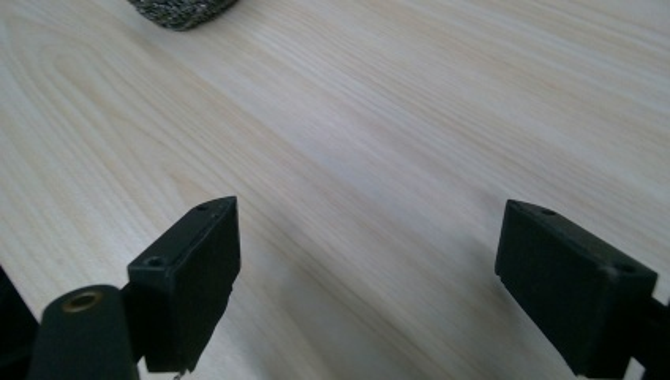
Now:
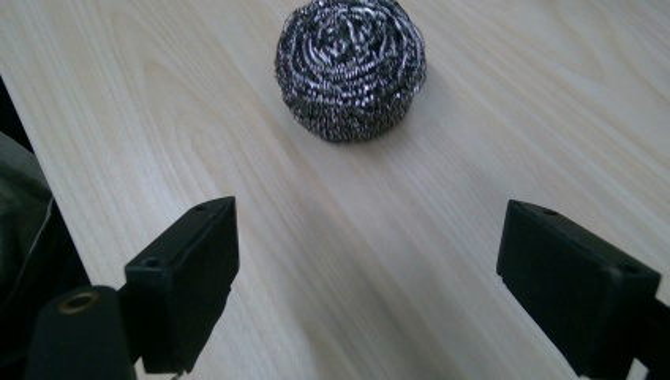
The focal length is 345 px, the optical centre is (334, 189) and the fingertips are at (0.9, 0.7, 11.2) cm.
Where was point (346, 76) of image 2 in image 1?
out of view
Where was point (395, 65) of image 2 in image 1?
out of view
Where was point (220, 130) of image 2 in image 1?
[81, 50]
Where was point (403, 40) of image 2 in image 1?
out of view
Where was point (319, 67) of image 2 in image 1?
out of view
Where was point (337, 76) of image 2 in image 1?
out of view
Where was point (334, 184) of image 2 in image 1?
[200, 68]
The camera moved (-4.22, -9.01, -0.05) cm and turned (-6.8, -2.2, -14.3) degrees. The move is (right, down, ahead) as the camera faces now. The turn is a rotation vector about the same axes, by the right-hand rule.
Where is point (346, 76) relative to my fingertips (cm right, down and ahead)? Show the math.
Same point in image 1: out of view, so can't triangulate
Estimated depth ≈ 12.5 cm
Right of the camera = (x - centre x) * depth / focal length = (346 - 334) * 12.5 / 345 = 0.4 cm
Down from the camera = (y - centre y) * depth / focal length = (76 - 189) * 12.5 / 345 = -4.1 cm
Offset = (right, down, depth) - fingertips = (0.4, -4.1, 12.5) - (0.9, 0.7, 11.2) = (-0.5, -4.8, 1.3) cm
Between the fingers? no
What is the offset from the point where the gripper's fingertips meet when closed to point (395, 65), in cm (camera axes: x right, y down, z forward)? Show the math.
Same point in image 1: out of view, so can't triangulate
Estimated depth ≈ 12.6 cm
Right of the camera = (x - centre x) * depth / focal length = (395 - 334) * 12.6 / 345 = 2.2 cm
Down from the camera = (y - centre y) * depth / focal length = (65 - 189) * 12.6 / 345 = -4.5 cm
Offset = (right, down, depth) - fingertips = (2.2, -4.5, 12.6) - (0.9, 0.7, 11.2) = (1.3, -5.2, 1.4) cm
Between the fingers? no
